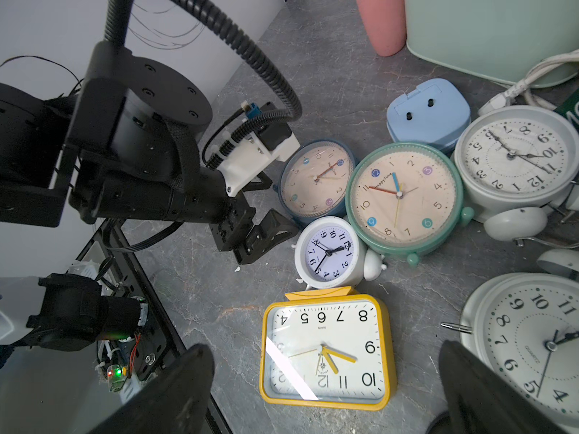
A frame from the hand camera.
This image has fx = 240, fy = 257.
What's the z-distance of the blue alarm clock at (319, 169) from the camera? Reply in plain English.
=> Roughly 36.0 centimetres.
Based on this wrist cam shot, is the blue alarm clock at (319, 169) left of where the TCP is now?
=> yes
